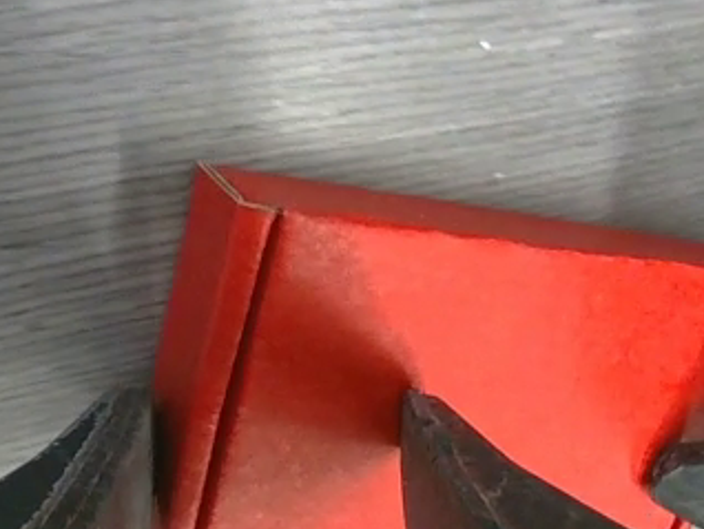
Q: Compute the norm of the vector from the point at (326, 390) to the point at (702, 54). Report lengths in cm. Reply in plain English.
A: Measured in 3D, the distance from the point at (326, 390) to the point at (702, 54) is 10.9 cm.
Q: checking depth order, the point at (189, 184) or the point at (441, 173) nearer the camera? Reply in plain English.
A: Measured from the camera, the closer of the point at (189, 184) and the point at (441, 173) is the point at (189, 184).
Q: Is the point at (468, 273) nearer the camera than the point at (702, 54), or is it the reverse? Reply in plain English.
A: Measured from the camera, the closer of the point at (468, 273) and the point at (702, 54) is the point at (468, 273).
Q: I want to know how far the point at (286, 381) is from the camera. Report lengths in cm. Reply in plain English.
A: The camera's distance to the point at (286, 381) comes out to 13.7 cm.
